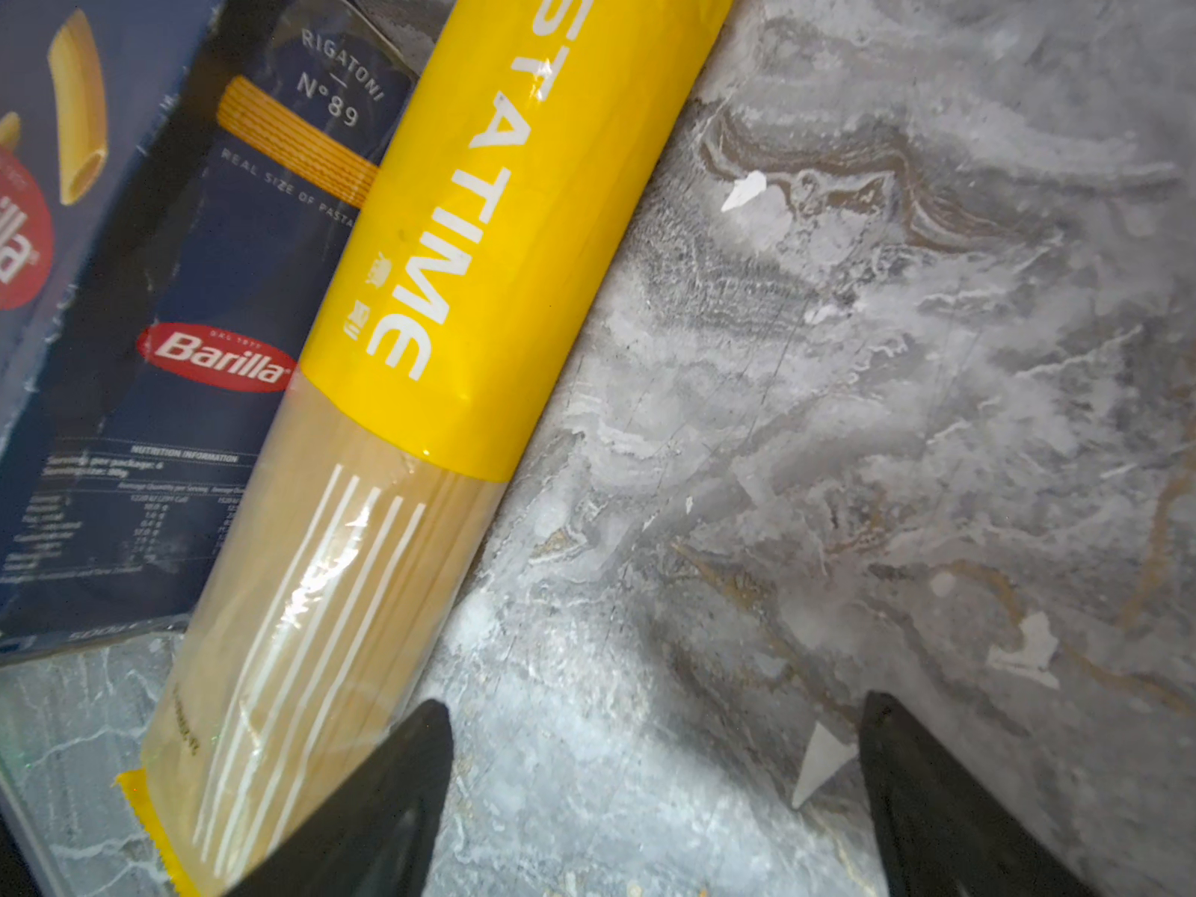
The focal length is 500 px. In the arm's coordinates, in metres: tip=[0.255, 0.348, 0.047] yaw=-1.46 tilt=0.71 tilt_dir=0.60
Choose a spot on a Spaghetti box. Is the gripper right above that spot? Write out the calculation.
Spaghetti box: at (183, 132)
Spot straight below the gripper: (692, 676)
Error right in the image ≈ -0.098 m
Error up in the image ≈ 0.120 m
Image right, in the arm's axes = (cos(yaw), sin(yaw)) = (cos(-1.46), sin(-1.46)) = (0.111, -0.994)
Image up, in the arm's axes = (-sin(yaw), cos(yaw)) = (0.994, 0.111)
Move = error right × image right + error up × image up = -0.098 × (0.111, -0.994) + 0.120 × (0.994, 0.111) = (0.108, 0.111) m
Goal = tip + move = (0.255, 0.348) + (0.108, 0.111) = (0.363, 0.459) m
Length of the move = √(0.108² + 0.111²) = 0.155 m
Lined up (within 0.02 m)? 0.155 ≥ 0.02, so no
